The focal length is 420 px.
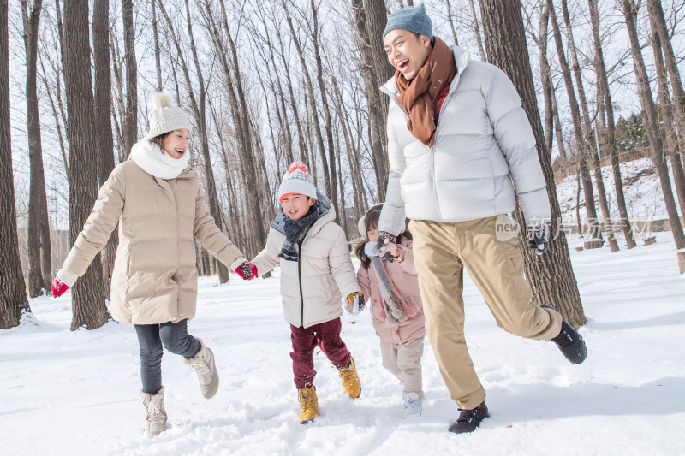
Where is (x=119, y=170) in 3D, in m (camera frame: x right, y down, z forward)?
(-1.38, -0.36, 2.61)

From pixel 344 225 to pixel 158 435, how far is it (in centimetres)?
1997

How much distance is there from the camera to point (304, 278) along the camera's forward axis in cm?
281

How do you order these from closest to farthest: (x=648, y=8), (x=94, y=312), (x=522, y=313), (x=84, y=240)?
(x=522, y=313) < (x=84, y=240) < (x=94, y=312) < (x=648, y=8)

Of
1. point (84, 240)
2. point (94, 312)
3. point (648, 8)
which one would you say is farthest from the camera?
point (648, 8)

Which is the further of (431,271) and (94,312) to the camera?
(94,312)

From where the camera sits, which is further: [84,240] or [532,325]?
[84,240]

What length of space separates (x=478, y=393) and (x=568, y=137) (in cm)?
2502

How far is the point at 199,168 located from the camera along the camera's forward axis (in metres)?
21.2

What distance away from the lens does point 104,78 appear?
21.7 ft

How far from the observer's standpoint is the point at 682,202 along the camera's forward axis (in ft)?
35.3

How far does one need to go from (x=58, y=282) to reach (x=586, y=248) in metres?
17.9

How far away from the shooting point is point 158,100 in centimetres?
282

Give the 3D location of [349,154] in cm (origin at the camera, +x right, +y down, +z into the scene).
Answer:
(42, -427, 2441)

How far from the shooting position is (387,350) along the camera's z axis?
2.92 m

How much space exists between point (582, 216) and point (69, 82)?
28.1 metres

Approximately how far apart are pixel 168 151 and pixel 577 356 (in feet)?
8.98

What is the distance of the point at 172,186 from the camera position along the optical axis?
2771mm

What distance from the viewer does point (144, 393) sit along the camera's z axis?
8.46 ft

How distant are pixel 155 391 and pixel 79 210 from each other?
4197 mm

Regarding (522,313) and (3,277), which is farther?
(3,277)

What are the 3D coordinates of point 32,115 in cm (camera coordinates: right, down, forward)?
(-881, -319, 1198)

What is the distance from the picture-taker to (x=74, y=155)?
19.0 ft
